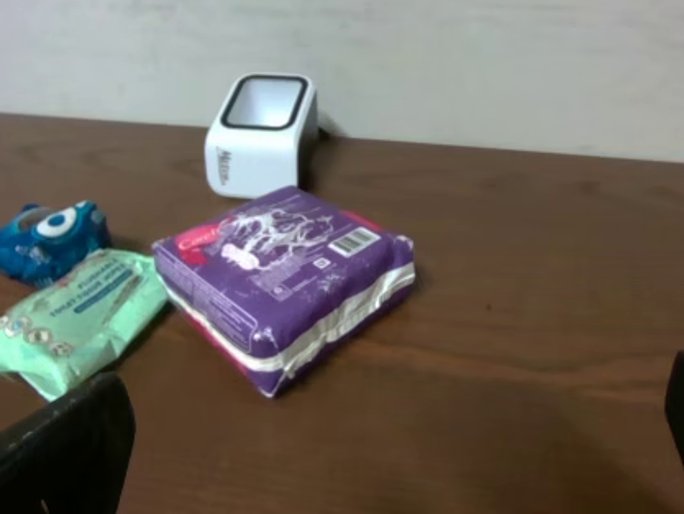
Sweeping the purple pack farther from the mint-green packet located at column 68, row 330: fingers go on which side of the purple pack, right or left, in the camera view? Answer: left
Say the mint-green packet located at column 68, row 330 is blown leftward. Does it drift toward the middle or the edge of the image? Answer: the edge
